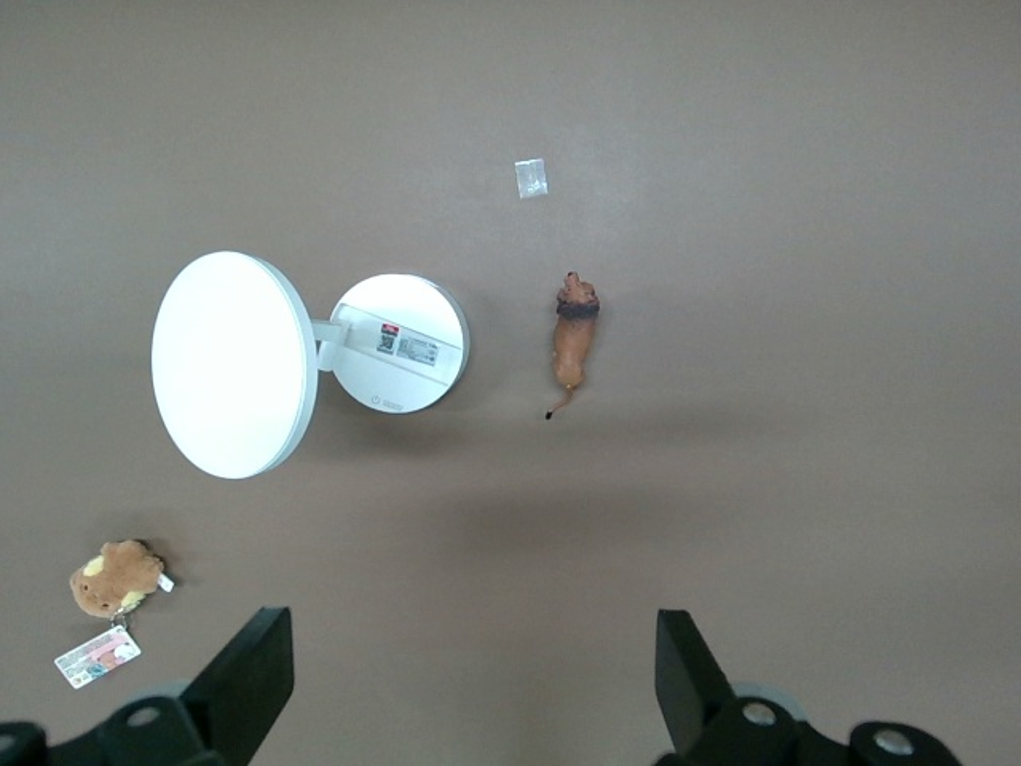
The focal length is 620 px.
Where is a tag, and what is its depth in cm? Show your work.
Pixel: (98, 656)
Edges: (64, 675), (132, 638)
Span in the image = √((132 − 64)² + (675 − 638)²) = 77 px
Actual span ≈ 8.2 cm
Depth = focal length × actual span ÷ span in the image = 620 × 8.2 ÷ 77 = 66.0 cm
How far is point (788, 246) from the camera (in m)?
0.517
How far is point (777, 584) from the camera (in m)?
0.565
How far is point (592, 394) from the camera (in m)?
0.549
